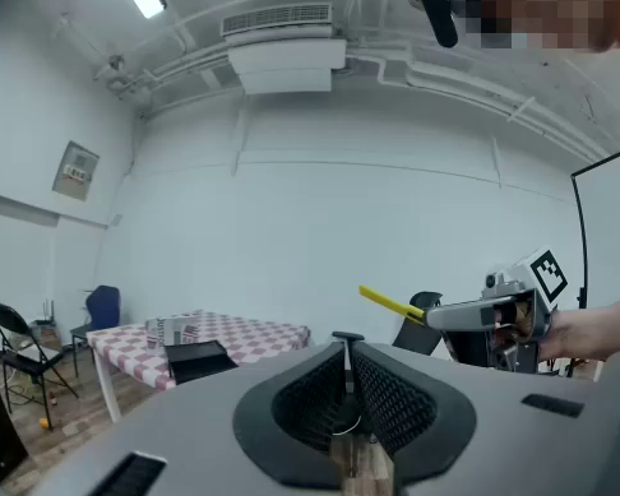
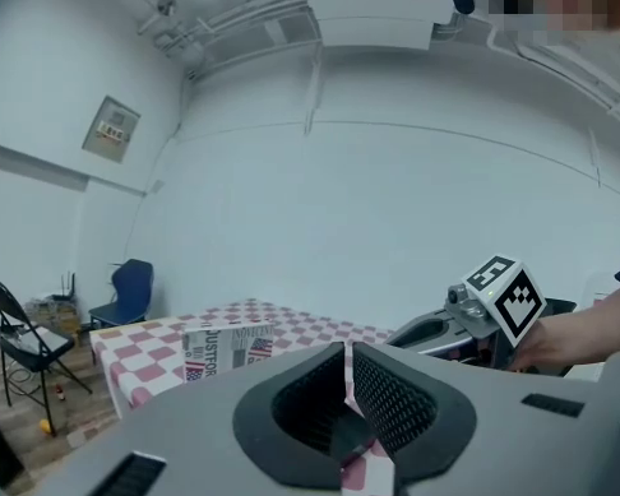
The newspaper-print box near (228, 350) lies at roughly 1.6 ft from the camera.
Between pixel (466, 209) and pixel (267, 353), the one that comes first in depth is pixel (267, 353).
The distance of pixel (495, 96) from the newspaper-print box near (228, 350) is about 7.4 ft.
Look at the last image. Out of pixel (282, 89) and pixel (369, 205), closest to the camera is pixel (369, 205).
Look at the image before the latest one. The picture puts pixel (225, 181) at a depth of 5.8 ft.
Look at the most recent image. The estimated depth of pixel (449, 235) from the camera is 3.2 ft.
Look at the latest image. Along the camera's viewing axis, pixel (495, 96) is 2.7 ft out.
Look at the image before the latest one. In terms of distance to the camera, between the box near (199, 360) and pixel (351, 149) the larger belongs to pixel (351, 149).
